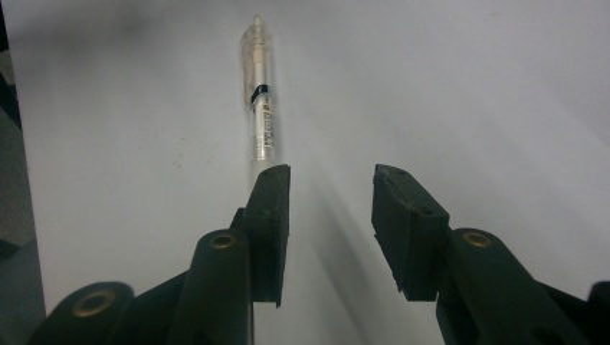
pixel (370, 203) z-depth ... 15 cm
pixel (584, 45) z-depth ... 16 cm
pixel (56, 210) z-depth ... 16 cm
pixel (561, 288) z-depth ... 12 cm
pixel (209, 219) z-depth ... 15 cm
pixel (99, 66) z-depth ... 20 cm
